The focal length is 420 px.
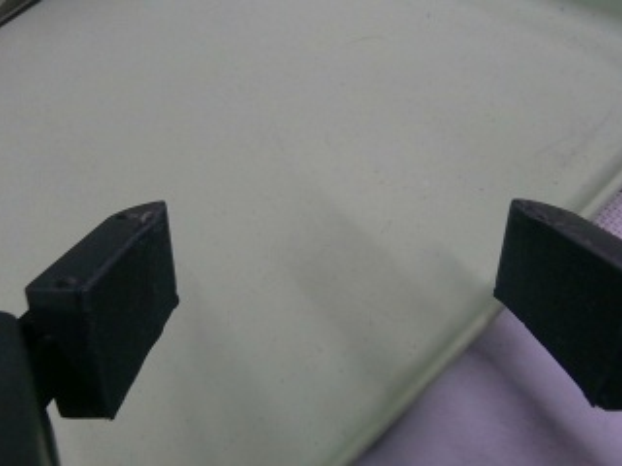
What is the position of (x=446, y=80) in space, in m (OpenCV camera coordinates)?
(0.050, -0.057, 0.156)

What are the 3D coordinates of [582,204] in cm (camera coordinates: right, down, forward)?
(7.7, -0.8, 12.1)

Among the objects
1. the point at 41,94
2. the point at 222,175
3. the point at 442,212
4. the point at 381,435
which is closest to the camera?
the point at 381,435

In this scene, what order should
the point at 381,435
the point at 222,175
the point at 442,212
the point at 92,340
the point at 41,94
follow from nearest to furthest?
the point at 92,340, the point at 381,435, the point at 442,212, the point at 222,175, the point at 41,94

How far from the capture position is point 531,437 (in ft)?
0.342

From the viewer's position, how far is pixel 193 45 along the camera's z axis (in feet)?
0.690

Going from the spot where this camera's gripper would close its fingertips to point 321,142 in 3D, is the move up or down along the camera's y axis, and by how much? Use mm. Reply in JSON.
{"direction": "up", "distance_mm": 41}

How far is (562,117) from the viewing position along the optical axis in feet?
0.448

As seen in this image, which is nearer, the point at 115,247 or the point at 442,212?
the point at 115,247

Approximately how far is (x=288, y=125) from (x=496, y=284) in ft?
0.324

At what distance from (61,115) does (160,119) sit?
0.066 meters

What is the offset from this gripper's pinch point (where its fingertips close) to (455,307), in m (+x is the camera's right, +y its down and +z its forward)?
(0.034, 0.015, 0.008)

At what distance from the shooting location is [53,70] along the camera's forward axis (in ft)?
0.783

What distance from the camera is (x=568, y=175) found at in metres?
0.128

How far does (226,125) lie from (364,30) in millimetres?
72

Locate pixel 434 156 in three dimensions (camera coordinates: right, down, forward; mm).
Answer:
(42, -26, 144)

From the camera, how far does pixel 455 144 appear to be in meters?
0.144

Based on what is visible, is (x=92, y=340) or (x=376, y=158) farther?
(x=376, y=158)

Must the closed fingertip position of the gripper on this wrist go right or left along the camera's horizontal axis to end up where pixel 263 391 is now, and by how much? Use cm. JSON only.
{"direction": "left", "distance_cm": 2.2}

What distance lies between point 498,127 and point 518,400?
8.6 cm

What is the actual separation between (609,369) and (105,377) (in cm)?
8.4

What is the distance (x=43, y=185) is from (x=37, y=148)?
2.7 cm

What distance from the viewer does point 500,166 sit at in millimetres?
136

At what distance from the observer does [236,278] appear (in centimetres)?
14.5

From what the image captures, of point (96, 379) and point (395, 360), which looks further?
point (395, 360)

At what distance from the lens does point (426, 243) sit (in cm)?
13.1

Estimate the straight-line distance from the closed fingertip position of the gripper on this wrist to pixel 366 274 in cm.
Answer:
2.3
